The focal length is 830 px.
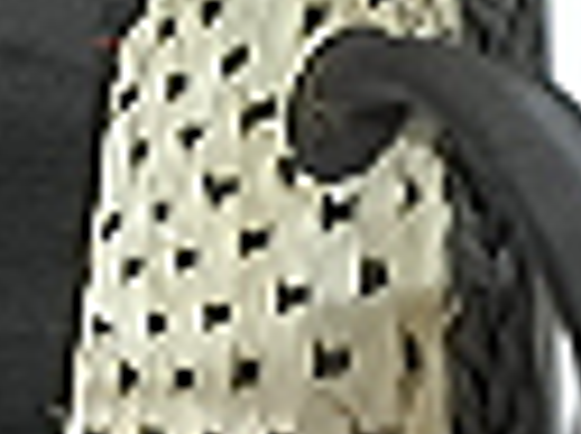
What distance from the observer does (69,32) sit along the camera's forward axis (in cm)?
94.1

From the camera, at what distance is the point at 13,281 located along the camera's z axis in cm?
88.7

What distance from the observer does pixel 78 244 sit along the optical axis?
36.22 inches

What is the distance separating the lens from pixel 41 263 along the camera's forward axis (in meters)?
0.903

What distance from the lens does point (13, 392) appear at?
879mm

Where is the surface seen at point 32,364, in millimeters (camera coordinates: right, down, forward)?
(-253, 149, 891)

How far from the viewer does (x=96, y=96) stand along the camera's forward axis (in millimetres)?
948

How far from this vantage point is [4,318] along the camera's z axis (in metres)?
0.881

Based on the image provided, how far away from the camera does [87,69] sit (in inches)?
37.36

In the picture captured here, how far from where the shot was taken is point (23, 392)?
0.883 meters
